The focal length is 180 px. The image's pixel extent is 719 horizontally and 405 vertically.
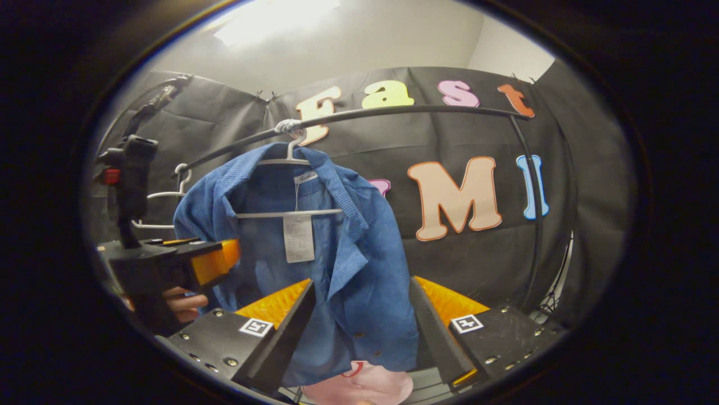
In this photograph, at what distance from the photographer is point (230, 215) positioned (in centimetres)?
16.7

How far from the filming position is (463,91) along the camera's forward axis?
0.60 metres

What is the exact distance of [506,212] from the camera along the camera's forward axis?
527 millimetres

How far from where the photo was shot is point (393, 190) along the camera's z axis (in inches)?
25.07

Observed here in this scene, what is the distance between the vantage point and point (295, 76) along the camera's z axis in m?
0.98

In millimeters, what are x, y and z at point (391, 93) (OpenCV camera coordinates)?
(148, -610, 685)

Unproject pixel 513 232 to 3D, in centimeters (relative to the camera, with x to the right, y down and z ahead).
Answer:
(60.9, 11.2, 51.5)

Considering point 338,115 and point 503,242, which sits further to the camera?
point 503,242

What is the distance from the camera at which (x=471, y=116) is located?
1.917 ft

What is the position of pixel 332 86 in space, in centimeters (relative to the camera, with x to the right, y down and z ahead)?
(-15.6, -76.9, 78.7)

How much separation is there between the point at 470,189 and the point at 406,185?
0.791 ft

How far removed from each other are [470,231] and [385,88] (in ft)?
2.71

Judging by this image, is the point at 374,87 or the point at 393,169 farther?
the point at 374,87

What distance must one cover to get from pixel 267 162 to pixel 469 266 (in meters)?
0.72

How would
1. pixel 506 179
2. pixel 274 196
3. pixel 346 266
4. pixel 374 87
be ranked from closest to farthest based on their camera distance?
1. pixel 346 266
2. pixel 274 196
3. pixel 506 179
4. pixel 374 87

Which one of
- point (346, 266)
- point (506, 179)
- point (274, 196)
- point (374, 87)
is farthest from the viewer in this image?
point (374, 87)

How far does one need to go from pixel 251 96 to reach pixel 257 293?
3.915 ft

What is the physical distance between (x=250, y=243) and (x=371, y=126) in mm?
669

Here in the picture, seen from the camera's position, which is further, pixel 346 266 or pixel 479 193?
pixel 479 193

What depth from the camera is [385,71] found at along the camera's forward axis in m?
0.72

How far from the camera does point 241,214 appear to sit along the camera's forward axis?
233 millimetres

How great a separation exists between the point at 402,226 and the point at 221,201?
567 millimetres

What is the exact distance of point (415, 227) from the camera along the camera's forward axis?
61.7 cm
